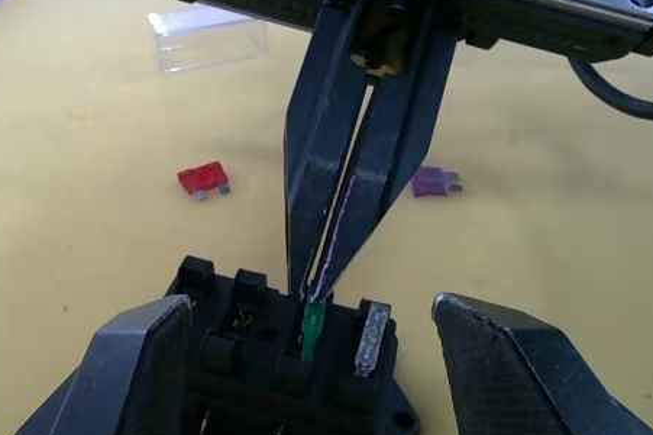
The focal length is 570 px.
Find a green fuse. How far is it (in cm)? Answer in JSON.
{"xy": [313, 318], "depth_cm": 13.4}
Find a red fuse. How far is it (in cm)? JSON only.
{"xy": [207, 177], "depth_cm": 23.9}
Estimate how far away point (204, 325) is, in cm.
14.0
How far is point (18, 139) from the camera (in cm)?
28.5
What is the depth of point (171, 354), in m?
0.084
